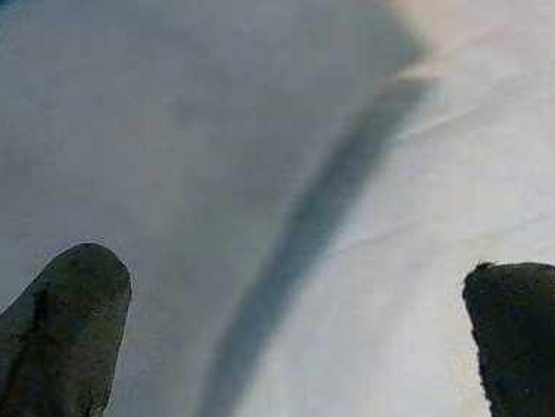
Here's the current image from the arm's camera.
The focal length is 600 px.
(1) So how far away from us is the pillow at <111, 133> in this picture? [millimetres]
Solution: Roughly 259 millimetres from the viewpoint.
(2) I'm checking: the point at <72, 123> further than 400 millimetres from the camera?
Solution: No
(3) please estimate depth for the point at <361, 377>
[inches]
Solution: Roughly 11.2 inches.
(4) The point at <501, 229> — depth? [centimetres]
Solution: Its depth is about 32.4 centimetres.
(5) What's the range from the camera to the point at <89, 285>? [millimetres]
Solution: That's 85 millimetres.
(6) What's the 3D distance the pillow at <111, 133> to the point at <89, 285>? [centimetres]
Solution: approx 18.5 centimetres
